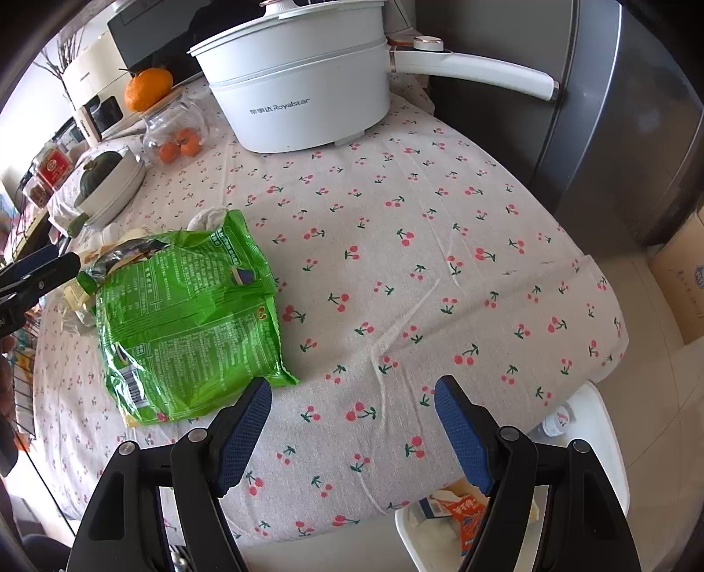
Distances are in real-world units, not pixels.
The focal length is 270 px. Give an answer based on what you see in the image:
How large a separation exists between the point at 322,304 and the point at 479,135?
1.625 ft

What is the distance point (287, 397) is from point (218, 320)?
0.232 feet

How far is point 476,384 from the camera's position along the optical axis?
153mm

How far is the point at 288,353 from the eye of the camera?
0.588 feet

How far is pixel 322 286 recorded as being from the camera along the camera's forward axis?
19.9 cm

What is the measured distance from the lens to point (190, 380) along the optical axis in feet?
0.513

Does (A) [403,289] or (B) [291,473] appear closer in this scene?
(B) [291,473]

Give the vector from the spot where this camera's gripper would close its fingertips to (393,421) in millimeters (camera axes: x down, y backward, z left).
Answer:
(31, -23, -23)

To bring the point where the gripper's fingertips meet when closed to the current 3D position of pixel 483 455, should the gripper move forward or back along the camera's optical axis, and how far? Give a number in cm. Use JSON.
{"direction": "back", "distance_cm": 6.4}

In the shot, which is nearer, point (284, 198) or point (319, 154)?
point (284, 198)

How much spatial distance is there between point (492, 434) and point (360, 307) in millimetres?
128

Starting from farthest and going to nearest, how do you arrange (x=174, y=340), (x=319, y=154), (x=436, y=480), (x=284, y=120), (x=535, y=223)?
1. (x=319, y=154)
2. (x=284, y=120)
3. (x=535, y=223)
4. (x=174, y=340)
5. (x=436, y=480)

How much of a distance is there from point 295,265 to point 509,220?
188mm

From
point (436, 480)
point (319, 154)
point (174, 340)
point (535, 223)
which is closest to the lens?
point (436, 480)

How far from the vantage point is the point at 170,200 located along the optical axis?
293 mm

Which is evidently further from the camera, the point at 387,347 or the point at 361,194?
the point at 361,194

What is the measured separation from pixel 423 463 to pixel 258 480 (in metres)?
0.107

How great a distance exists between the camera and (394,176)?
23.9 cm

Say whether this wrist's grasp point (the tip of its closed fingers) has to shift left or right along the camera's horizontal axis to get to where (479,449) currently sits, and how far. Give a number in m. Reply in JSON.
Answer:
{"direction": "right", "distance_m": 0.037}

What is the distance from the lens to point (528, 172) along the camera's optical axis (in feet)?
1.078

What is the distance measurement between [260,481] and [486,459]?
0.147 meters

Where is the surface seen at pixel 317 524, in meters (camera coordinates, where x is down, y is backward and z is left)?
(0.135, -0.130, 0.023)

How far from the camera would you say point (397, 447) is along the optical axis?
14.5 centimetres

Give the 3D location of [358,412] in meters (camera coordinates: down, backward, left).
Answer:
(0.063, -0.158, -0.003)

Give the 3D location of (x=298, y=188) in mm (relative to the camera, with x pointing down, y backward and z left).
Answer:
(-122, -251, 56)

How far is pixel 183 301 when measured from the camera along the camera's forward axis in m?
0.167

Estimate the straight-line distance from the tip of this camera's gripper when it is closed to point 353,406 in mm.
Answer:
39
